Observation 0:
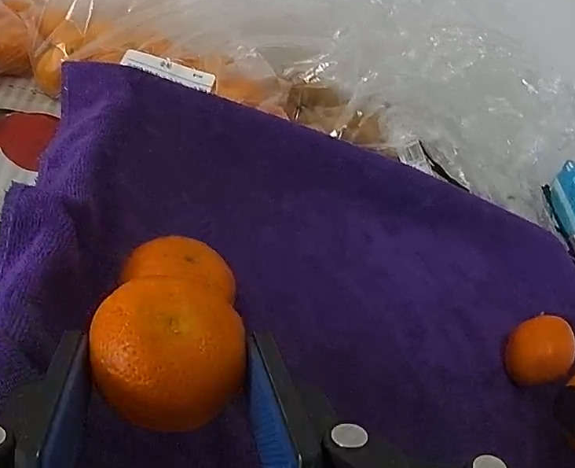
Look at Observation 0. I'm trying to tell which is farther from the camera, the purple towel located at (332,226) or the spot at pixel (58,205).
The purple towel located at (332,226)
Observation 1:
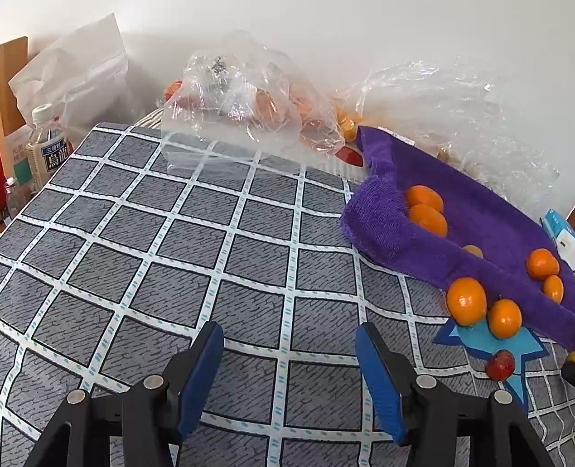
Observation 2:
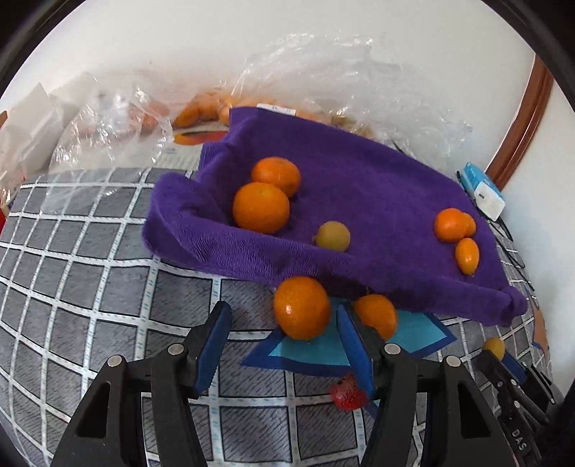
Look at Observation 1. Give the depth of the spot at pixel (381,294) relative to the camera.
About 174 mm
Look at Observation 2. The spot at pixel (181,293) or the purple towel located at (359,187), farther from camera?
The purple towel located at (359,187)
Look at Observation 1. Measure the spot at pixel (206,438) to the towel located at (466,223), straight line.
About 336 mm
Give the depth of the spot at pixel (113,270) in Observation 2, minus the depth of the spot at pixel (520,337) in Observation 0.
-118 mm
